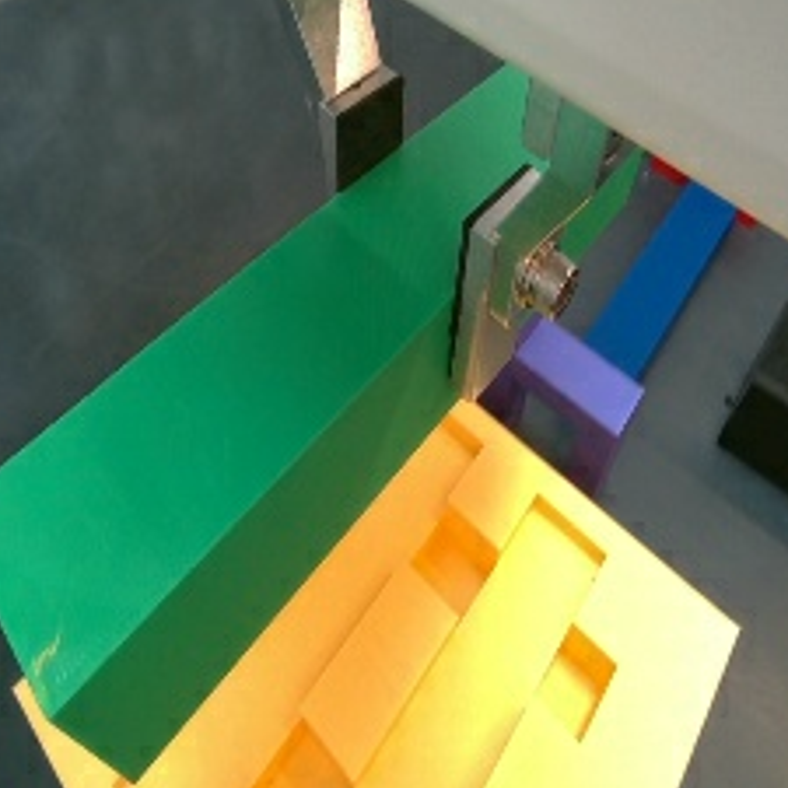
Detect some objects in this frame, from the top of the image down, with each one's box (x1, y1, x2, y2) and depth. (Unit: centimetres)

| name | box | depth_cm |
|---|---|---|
| black box | [322, 67, 403, 193] | 12.9 |
| red block | [651, 154, 690, 186] | 48.7 |
| blue rectangular block | [585, 186, 735, 378] | 37.2 |
| purple block | [504, 319, 644, 494] | 28.8 |

